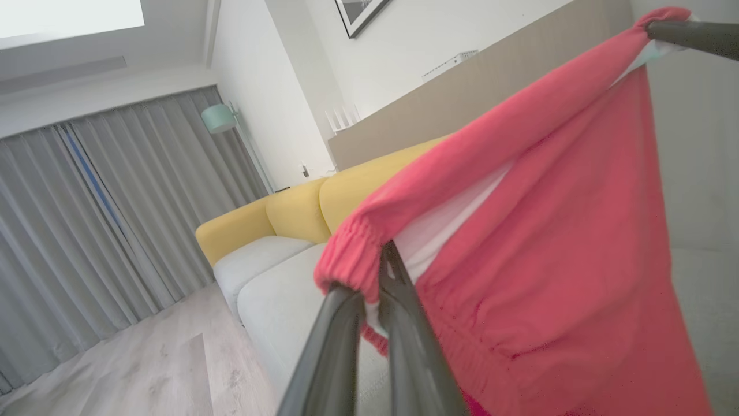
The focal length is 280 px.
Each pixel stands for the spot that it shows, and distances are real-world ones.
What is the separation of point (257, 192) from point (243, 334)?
82.36 inches

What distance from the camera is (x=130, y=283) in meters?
2.71

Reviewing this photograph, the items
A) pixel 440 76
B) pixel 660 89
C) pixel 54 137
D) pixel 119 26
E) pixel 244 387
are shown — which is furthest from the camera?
pixel 54 137

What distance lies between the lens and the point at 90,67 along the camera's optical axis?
91.77 inches

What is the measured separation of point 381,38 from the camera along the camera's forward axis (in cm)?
146.1

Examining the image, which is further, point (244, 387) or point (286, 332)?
point (244, 387)

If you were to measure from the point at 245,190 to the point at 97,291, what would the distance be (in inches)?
66.45

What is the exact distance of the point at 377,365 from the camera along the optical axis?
1.803ft

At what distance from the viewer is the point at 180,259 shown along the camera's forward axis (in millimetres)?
2949

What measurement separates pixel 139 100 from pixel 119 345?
2.29m

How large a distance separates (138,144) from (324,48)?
7.406 feet

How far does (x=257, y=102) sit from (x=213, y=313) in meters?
1.78

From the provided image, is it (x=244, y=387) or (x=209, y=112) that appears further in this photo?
(x=209, y=112)

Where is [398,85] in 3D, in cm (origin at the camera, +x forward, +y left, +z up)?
(152.4, -15.3, 73.3)

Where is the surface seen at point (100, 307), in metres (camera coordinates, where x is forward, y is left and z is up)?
(2.576, 2.556, -0.819)

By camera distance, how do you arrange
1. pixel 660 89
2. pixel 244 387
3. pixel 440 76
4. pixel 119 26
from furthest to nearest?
pixel 119 26 > pixel 244 387 > pixel 440 76 > pixel 660 89

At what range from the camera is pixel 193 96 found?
302.7 centimetres

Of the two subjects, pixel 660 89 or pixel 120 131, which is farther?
pixel 120 131

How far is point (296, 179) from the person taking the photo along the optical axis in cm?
249.2

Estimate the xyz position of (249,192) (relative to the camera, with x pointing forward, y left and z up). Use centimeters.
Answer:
(333.1, 141.8, 33.4)

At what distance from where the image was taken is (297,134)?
207.4 cm

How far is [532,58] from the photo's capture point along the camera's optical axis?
0.78 meters

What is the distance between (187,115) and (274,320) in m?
3.05
